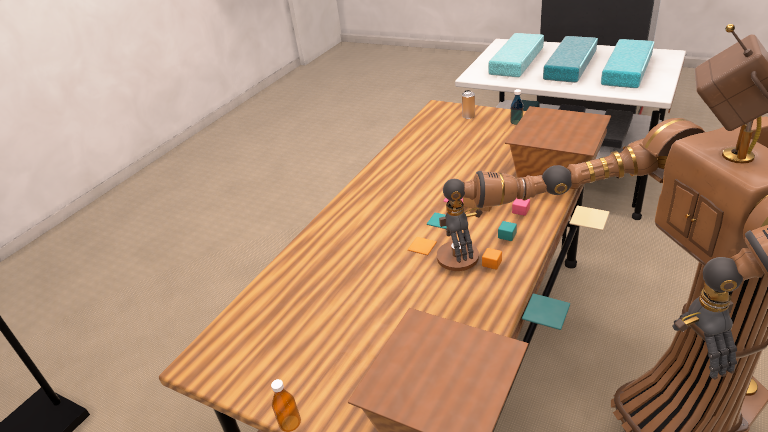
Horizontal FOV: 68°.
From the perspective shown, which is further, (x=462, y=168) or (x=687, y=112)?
(x=687, y=112)

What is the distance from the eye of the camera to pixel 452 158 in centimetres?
279.7

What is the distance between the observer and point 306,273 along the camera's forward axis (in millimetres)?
2210

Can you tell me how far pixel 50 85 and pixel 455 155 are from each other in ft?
10.477

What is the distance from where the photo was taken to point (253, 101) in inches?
235.41

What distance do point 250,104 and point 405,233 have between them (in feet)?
13.328

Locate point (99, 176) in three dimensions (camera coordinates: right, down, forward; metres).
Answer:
(-2.348, -0.326, 4.686)

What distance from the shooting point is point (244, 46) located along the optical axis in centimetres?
586.3

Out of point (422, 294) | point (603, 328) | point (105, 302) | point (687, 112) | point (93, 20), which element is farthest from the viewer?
point (687, 112)

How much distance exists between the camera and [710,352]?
1288 mm

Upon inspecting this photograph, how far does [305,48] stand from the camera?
21.721ft

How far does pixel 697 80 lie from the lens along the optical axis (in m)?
1.499

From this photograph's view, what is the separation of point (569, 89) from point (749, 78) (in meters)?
2.101

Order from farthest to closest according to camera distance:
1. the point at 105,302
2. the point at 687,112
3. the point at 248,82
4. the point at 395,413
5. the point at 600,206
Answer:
1. the point at 248,82
2. the point at 687,112
3. the point at 600,206
4. the point at 105,302
5. the point at 395,413

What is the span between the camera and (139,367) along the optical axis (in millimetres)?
3136

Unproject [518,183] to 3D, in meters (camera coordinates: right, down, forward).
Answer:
(0.446, -0.108, 1.882)

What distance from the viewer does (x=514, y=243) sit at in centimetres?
222.2

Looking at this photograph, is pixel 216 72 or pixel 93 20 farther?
pixel 216 72

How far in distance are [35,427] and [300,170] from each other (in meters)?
2.579

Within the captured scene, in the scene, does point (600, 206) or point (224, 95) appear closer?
point (600, 206)

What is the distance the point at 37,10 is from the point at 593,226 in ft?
13.106

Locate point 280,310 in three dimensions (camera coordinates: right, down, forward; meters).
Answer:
(-0.375, 0.343, 2.059)

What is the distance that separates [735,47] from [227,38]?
16.437 ft
